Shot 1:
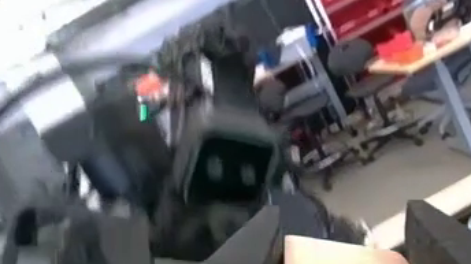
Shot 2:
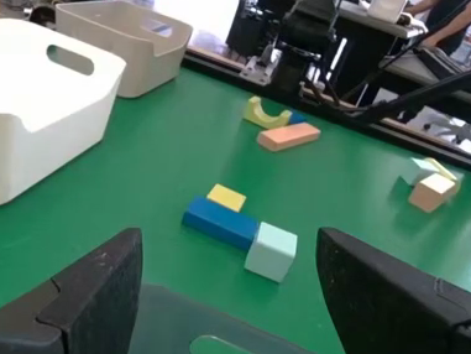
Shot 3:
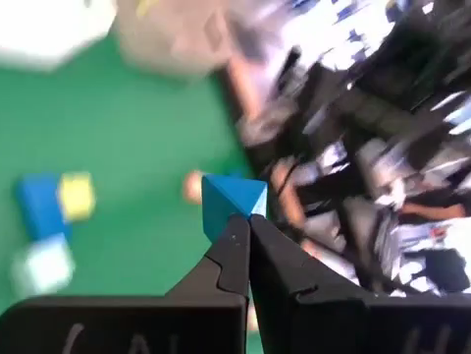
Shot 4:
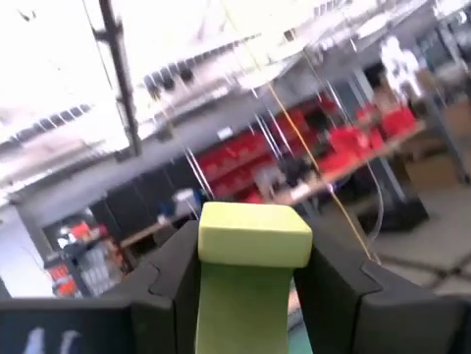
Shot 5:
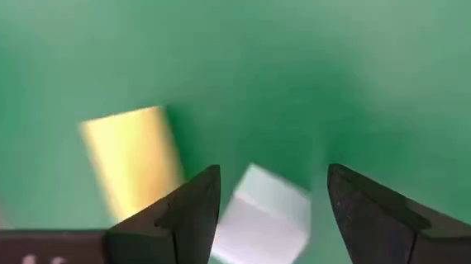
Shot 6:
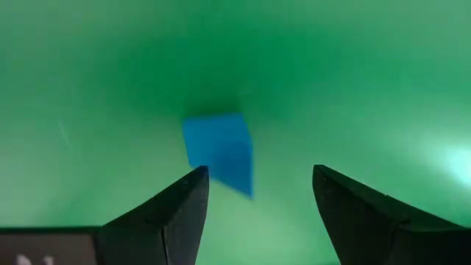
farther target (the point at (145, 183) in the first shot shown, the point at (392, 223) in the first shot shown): the point at (392, 223) in the first shot shown
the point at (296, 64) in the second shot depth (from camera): 0.707 metres
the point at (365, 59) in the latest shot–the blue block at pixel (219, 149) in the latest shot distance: 0.080 metres
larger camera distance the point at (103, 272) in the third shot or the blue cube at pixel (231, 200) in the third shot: the point at (103, 272) in the third shot
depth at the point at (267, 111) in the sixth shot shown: 0.119 metres
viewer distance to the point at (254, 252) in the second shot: 0.306 metres
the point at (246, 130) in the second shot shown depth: 0.551 metres
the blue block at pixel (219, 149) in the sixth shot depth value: 0.111 metres
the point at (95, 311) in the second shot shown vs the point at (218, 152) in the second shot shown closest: the point at (95, 311) in the second shot shown
